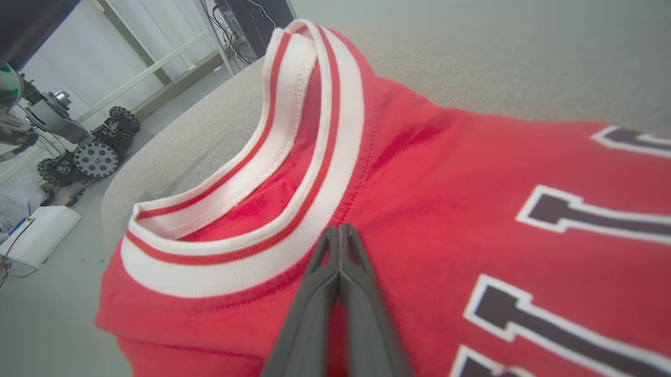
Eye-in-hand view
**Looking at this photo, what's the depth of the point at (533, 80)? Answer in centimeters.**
15.8

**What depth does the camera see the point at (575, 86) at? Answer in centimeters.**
14.1

